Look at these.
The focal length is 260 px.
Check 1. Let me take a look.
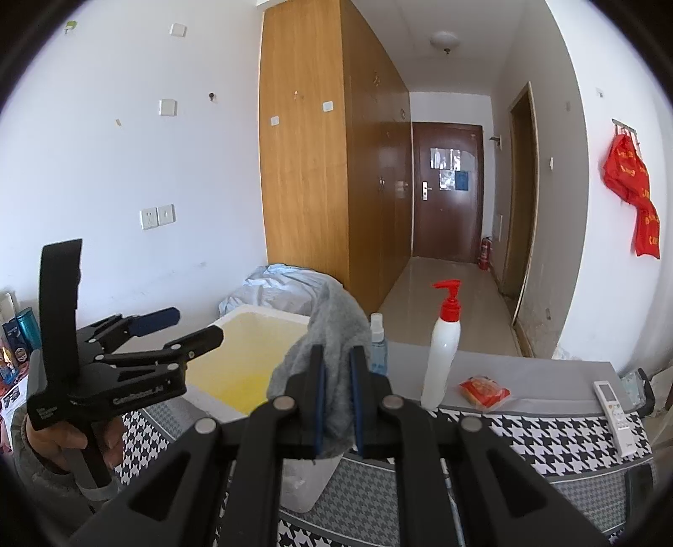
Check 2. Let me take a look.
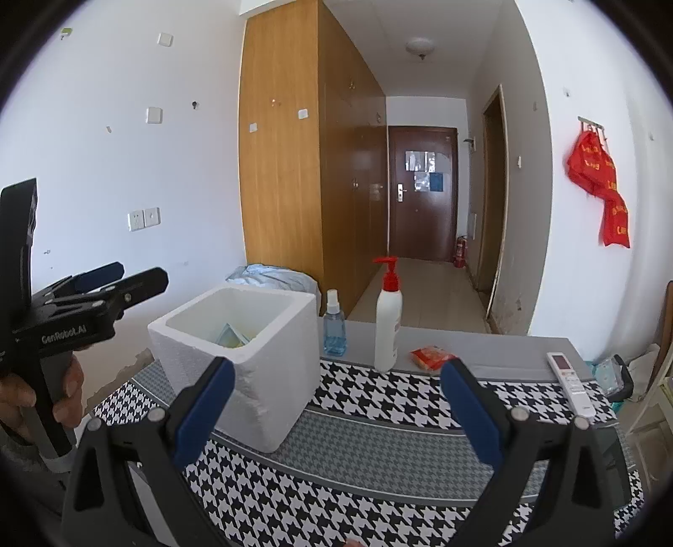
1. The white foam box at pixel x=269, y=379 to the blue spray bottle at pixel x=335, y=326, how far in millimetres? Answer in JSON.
{"estimate_mm": 227}
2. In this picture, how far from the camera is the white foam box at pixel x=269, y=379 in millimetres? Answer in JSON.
{"estimate_mm": 260}
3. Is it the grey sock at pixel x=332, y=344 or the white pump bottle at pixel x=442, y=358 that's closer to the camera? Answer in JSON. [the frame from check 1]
{"estimate": "grey sock"}
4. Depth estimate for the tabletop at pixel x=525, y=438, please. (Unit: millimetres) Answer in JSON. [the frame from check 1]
{"estimate_mm": 251}
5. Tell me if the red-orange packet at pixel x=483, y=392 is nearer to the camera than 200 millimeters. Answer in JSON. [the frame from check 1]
{"estimate": false}
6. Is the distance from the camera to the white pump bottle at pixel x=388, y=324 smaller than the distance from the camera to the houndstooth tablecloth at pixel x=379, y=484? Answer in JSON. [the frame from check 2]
{"estimate": false}
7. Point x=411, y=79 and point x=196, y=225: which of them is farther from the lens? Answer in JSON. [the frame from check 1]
{"estimate": "point x=411, y=79"}
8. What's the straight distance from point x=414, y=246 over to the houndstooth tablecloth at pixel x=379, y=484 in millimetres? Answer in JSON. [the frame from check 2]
{"estimate_mm": 3812}
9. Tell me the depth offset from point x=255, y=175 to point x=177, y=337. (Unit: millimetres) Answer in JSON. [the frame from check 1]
{"estimate_mm": -356}
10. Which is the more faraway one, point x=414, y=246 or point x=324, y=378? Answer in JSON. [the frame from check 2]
{"estimate": "point x=414, y=246"}
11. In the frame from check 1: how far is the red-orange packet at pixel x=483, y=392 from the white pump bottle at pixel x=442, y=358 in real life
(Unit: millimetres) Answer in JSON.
{"estimate_mm": 120}
